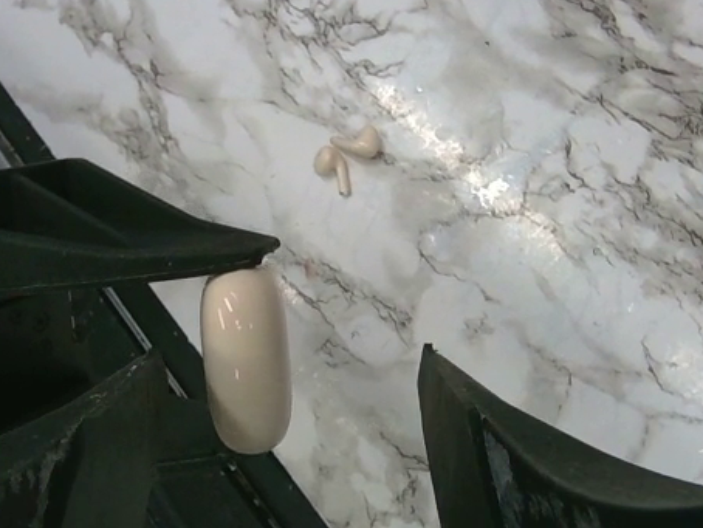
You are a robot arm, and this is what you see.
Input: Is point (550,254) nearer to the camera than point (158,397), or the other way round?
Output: Point (158,397)
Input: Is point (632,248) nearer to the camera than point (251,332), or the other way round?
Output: Point (251,332)
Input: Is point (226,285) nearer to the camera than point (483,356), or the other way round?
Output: Point (226,285)
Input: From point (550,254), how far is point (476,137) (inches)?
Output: 3.1 inches
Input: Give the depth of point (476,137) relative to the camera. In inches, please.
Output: 13.8 inches
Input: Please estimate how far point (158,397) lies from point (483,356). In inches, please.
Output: 9.0 inches
